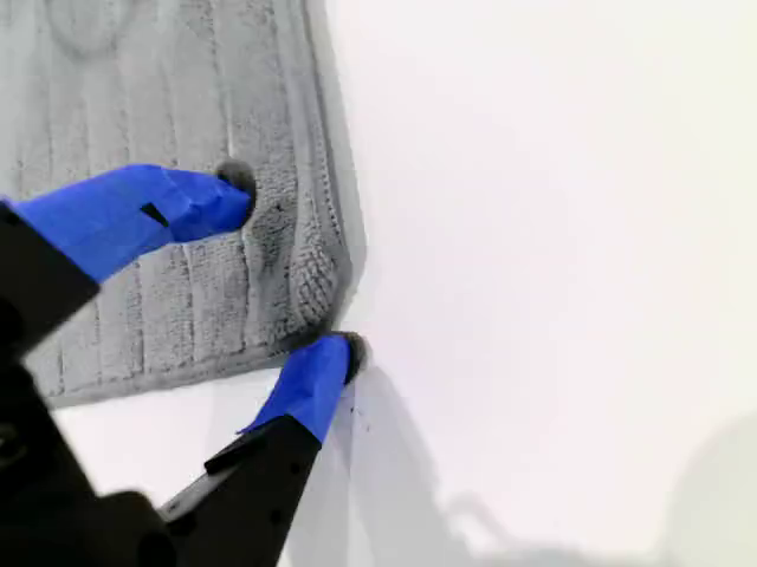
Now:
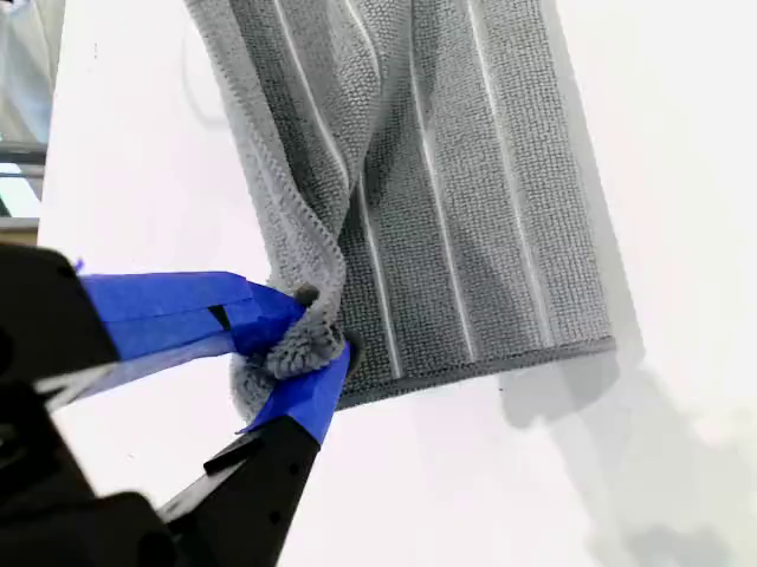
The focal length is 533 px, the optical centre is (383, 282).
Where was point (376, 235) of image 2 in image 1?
out of view
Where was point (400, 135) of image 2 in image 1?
out of view
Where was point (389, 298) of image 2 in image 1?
out of view
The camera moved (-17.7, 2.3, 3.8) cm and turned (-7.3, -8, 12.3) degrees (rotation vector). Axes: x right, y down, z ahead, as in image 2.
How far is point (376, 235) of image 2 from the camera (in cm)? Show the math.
Match in image 1: out of view, so can't triangulate
Depth by eye ≈ 16.1 cm
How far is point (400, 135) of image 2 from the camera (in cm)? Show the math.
Match in image 1: out of view, so can't triangulate
Depth by eye ≈ 16.2 cm
